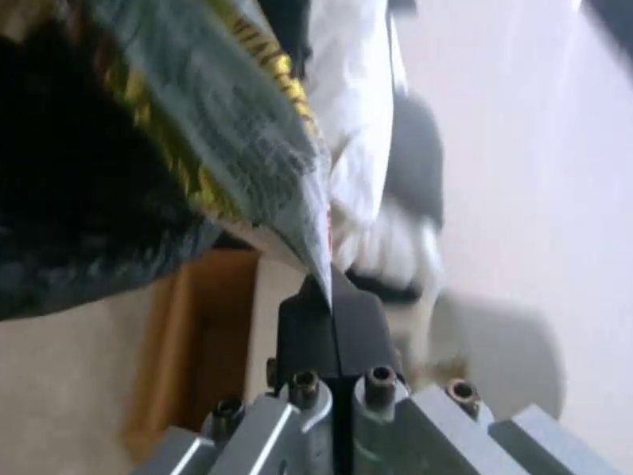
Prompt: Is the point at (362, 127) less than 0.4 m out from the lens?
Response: No

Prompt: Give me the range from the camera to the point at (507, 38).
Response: 2.32 m

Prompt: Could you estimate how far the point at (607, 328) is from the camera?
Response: 1.39 m

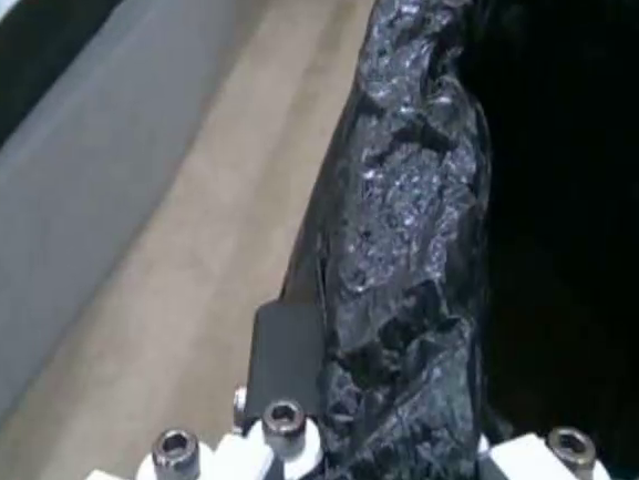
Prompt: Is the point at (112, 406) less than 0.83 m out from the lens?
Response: Yes

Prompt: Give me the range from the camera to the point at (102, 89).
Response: 0.60 m

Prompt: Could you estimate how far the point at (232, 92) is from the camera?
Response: 0.90 m

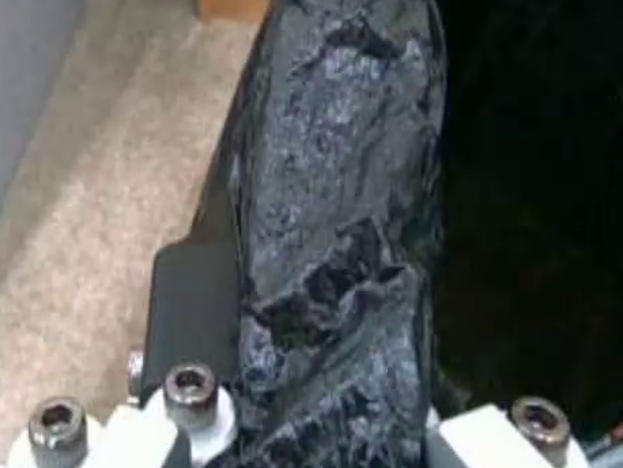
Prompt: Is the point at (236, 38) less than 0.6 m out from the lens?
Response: No

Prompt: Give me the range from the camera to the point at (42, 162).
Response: 0.64 m

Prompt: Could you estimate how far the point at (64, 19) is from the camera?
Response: 0.73 m

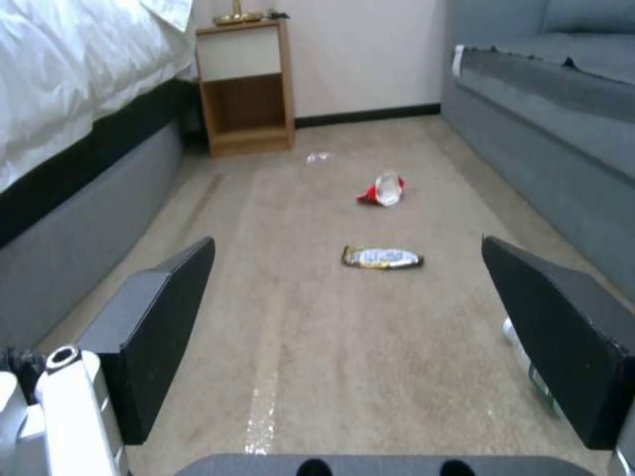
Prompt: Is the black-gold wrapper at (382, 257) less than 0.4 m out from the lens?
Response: No

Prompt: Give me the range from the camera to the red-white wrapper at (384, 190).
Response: 1.08 m

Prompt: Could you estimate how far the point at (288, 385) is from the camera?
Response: 0.58 m

